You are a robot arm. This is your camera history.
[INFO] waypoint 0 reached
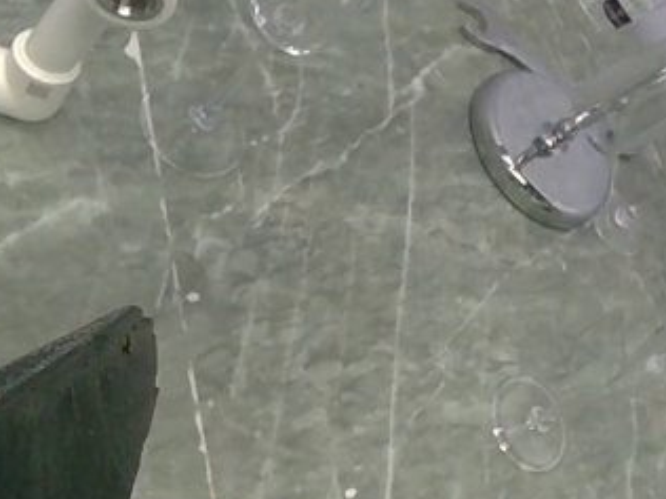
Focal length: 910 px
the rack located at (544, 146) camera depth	0.74 metres
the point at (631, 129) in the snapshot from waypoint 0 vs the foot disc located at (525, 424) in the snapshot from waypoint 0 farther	the point at (631, 129) in the snapshot from waypoint 0
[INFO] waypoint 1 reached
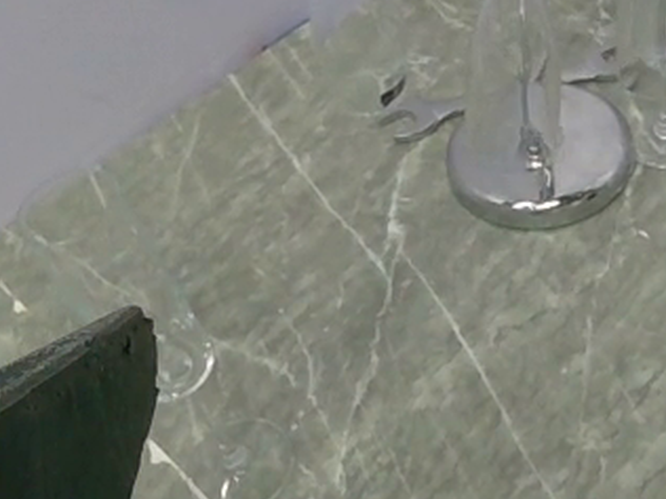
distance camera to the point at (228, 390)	0.64 metres
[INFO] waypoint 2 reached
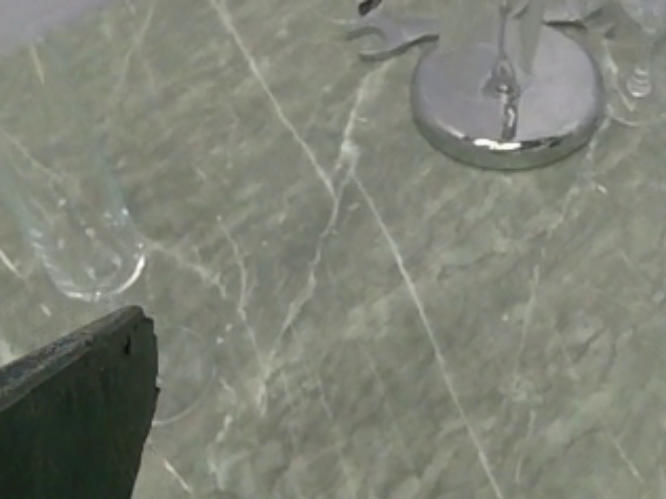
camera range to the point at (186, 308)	0.60 metres
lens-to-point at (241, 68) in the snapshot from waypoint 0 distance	0.62 metres
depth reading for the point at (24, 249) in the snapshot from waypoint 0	0.48 metres
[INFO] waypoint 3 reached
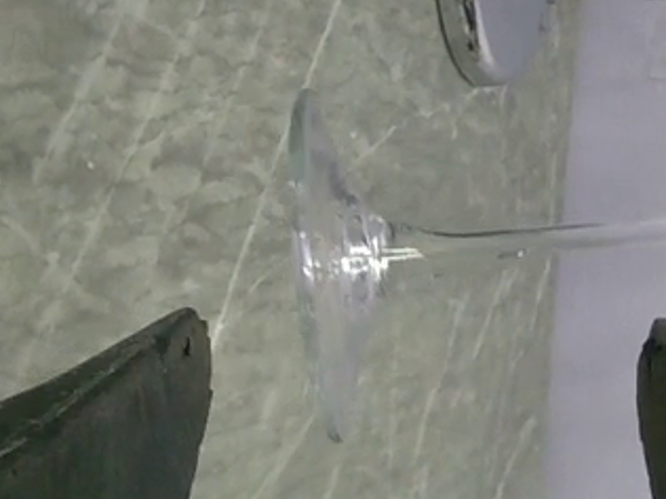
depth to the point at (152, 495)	0.13 metres
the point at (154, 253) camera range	0.33 metres
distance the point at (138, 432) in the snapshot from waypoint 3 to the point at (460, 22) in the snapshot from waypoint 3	0.45 metres
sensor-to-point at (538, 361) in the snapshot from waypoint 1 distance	0.59 metres
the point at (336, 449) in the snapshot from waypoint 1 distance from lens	0.59 metres
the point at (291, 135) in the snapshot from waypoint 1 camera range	0.80 metres
